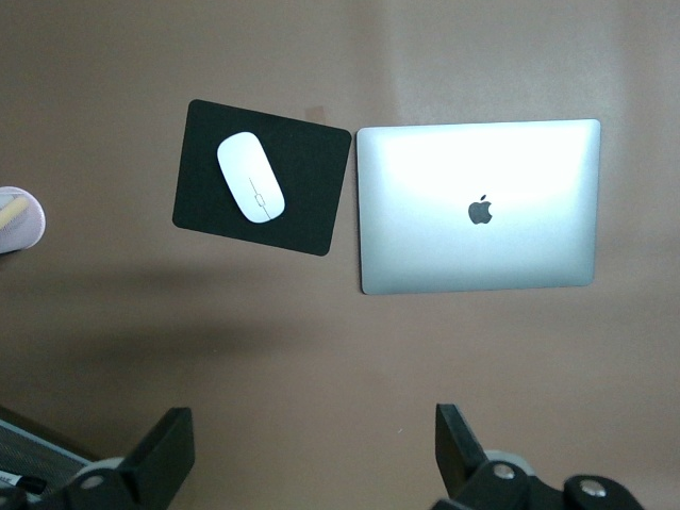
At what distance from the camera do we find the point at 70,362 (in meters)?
0.562

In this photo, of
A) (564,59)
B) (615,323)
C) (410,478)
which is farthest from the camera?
(410,478)

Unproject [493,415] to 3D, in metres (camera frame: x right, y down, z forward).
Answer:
(0.214, 0.225, 0.570)

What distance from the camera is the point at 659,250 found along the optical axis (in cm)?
53.5

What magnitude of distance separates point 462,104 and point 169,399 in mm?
552

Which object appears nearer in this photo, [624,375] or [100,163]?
[100,163]

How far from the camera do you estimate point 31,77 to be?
0.509 m

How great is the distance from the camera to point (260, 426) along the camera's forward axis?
57.4cm

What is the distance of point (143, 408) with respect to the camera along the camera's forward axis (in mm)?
571

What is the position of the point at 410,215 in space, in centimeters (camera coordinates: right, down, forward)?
(8.9, -5.0, 52.4)

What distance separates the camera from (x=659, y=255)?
535 millimetres

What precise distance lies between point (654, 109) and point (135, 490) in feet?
2.126

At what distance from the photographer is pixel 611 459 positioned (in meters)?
0.578

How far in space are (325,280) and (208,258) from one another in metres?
0.156

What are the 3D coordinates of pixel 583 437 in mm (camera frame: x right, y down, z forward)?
(345, 258, 573)

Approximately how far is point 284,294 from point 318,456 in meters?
0.240

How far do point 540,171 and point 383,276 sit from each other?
237 mm

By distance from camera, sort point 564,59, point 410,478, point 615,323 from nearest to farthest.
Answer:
point 564,59, point 615,323, point 410,478

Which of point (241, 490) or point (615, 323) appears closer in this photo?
point (615, 323)

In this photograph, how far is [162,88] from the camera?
0.510m

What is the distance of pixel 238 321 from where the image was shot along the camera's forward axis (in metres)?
0.552

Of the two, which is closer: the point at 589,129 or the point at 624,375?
the point at 589,129

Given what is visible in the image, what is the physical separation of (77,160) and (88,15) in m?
0.173
